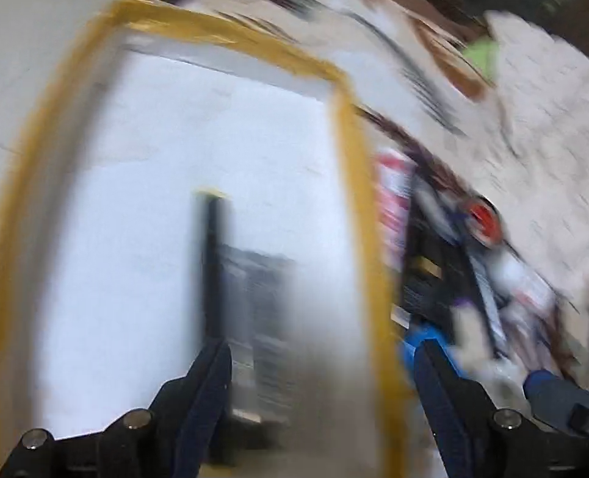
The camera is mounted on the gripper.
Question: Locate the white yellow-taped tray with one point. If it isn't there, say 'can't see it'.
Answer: column 357, row 174

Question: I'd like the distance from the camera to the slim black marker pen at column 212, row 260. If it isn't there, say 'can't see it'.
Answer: The camera depth at the slim black marker pen at column 212, row 260 is 7.3 inches.

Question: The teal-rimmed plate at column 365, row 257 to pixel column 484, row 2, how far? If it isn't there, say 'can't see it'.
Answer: can't see it

